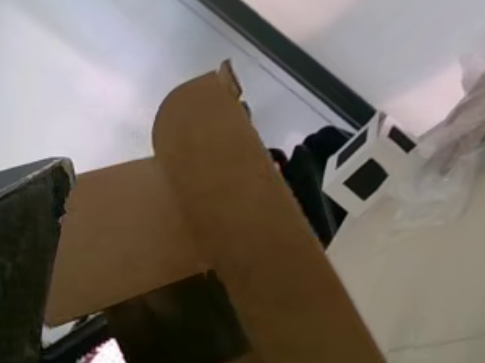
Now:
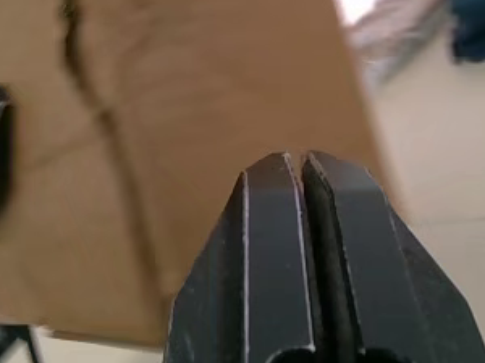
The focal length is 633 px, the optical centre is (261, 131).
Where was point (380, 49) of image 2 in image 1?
[471, 141]
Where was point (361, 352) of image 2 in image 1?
out of view
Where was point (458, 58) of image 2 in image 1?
out of view
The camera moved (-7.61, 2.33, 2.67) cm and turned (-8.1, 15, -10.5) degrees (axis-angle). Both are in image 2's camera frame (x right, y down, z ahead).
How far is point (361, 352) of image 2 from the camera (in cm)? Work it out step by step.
Same point in image 1: out of view, so can't triangulate
Estimated depth: about 5.9 cm
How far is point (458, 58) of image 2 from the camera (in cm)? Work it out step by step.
Same point in image 1: out of view, so can't triangulate
Estimated depth: about 55.7 cm
